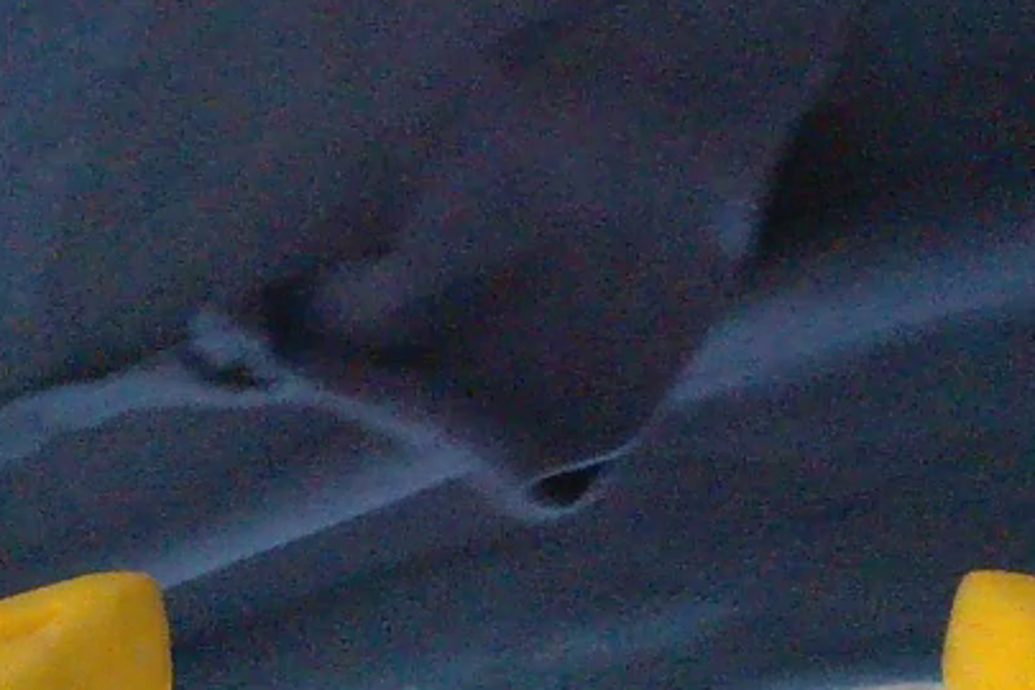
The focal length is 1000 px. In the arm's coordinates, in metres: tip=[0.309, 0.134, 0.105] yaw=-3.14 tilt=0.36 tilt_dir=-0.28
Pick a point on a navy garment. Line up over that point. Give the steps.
Navy garment: pixel (558, 175)
Where the gripper would land: (732, 283)
Error right in the picture ≈ -0.031 m
Error up in the picture ≈ 0.016 m
Picture right, in the arm's axes = (cos(yaw), sin(yaw)) = (cos(-3.14), sin(-3.14)) = (-1.000, -0.002)
Picture up, in the arm's axes = (-sin(yaw), cos(yaw)) = (0.002, -1.000)
Move = error right · picture right + error up · picture up = -0.031 · (-1.000, -0.002) + 0.016 · (0.002, -1.000) = (0.031, -0.016) m
New position = tip + move = (0.309, 0.134) + (0.031, -0.016) = (0.340, 0.118) m
Length of the move = √(0.031² + (-0.016)²) = 0.035 m
Lined up before the move (within 0.02 m)? 0.035 ≥ 0.02, so no
